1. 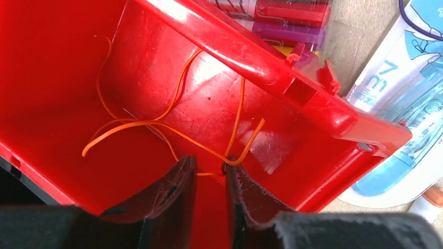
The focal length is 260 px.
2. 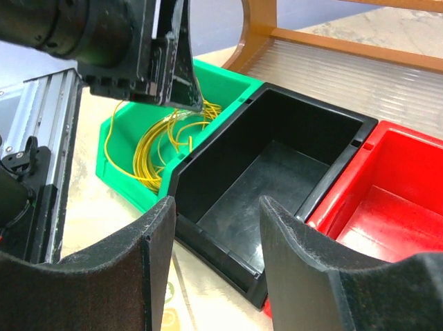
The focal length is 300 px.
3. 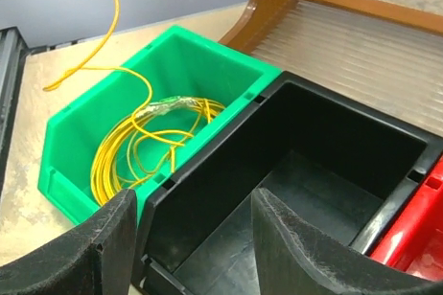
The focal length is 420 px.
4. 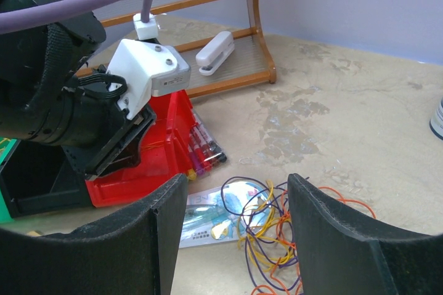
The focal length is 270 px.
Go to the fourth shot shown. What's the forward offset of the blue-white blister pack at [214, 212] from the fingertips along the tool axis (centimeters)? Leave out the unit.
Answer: 7.4
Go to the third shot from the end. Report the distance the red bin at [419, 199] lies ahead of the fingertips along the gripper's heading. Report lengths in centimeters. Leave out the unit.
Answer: 6.6
